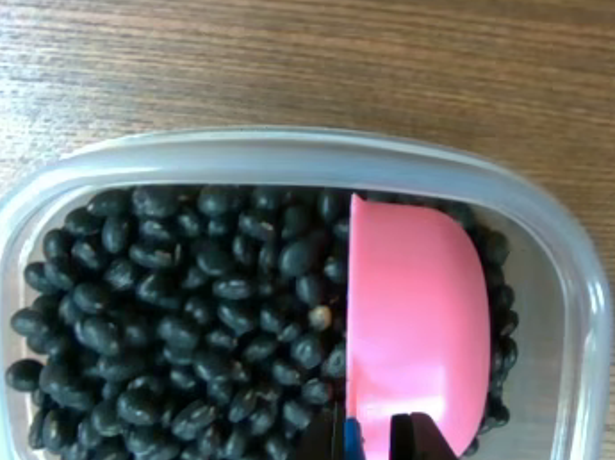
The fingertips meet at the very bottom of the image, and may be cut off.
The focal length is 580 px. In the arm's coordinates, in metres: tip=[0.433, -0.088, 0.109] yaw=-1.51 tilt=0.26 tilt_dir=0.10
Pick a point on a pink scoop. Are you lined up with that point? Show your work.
Pink scoop: pixel (419, 298)
Going straight down, the gripper lands at: (377, 356)
Error right in the picture: about 0.010 m
Error up in the picture: about 0.012 m
Picture right, in the arm's axes = (cos(yaw), sin(yaw)) = (cos(-1.51), sin(-1.51)) = (0.061, -0.998)
Picture up, in the arm's axes = (-sin(yaw), cos(yaw)) = (0.998, 0.061)
Move = error right * picture right + error up * picture up = 0.010 * (0.061, -0.998) + 0.012 * (0.998, 0.061) = (0.013, -0.009) m
New position = tip + move = (0.433, -0.088) + (0.013, -0.009) = (0.446, -0.097) m
Length of the move = sqrt(0.013^2 + (-0.009)^2) = 0.016 m
Lined up (within 0.02 m)? 0.016 < 0.02, so yes
